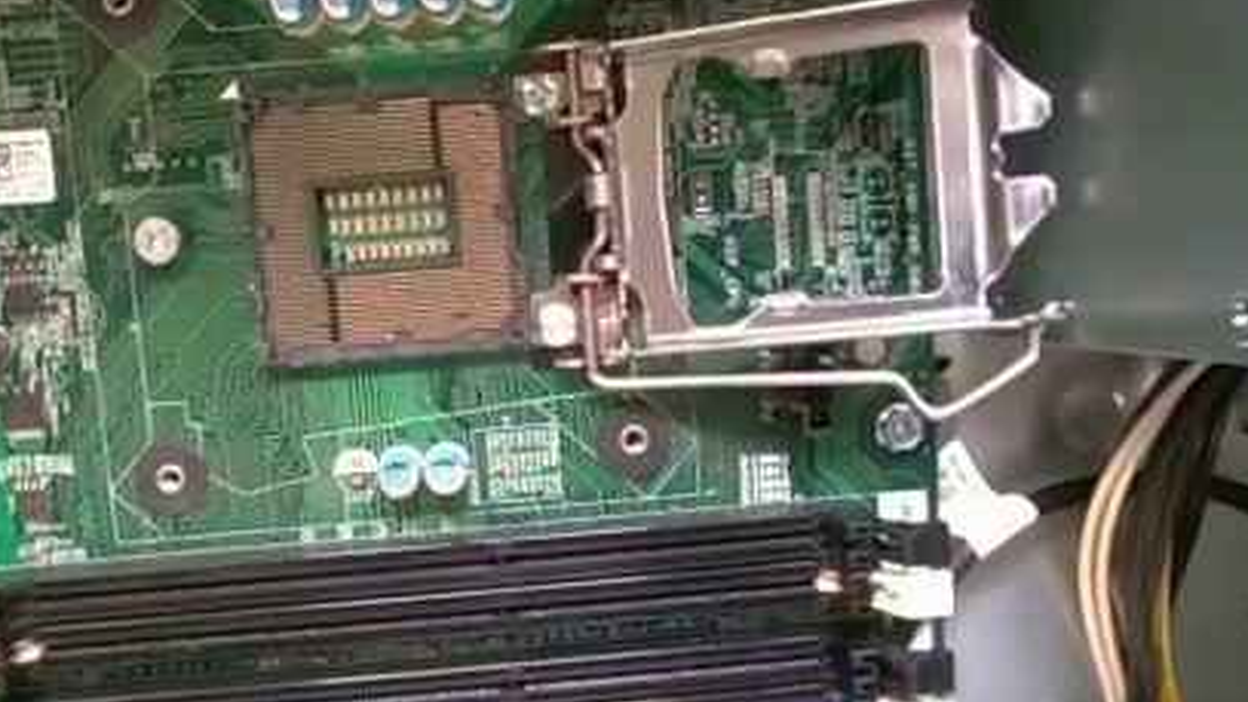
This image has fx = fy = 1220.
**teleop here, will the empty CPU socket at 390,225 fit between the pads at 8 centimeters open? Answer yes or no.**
Yes

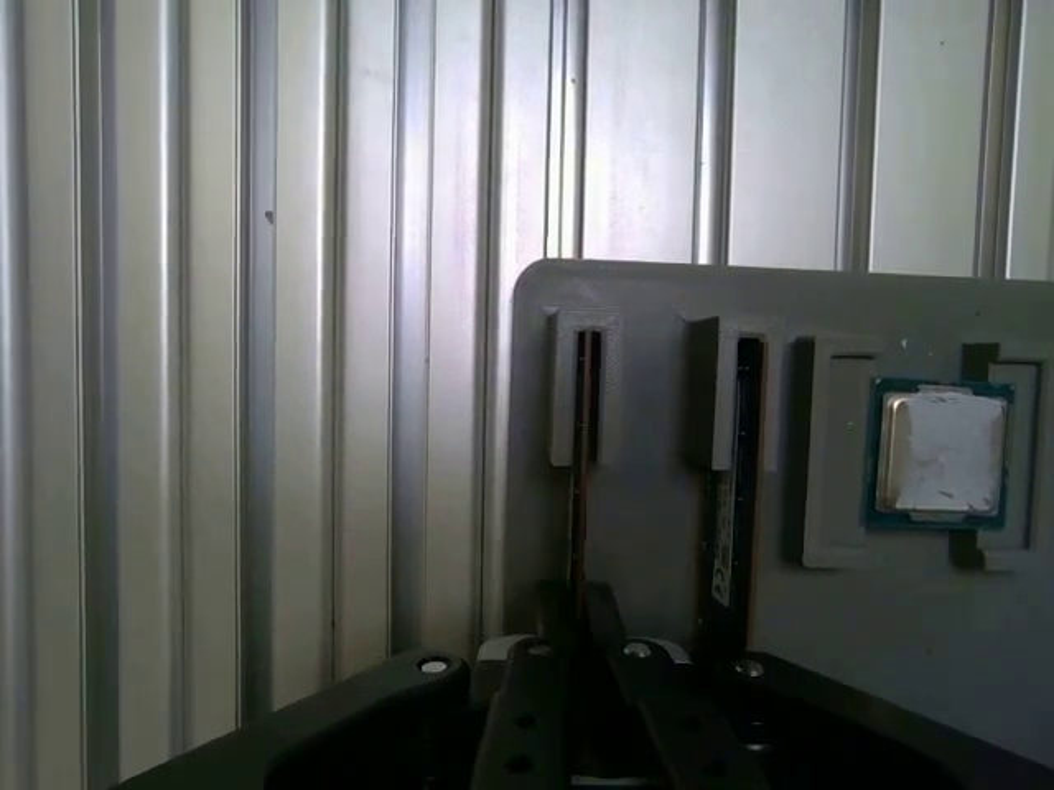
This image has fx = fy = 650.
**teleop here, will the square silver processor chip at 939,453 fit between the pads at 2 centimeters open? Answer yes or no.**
No

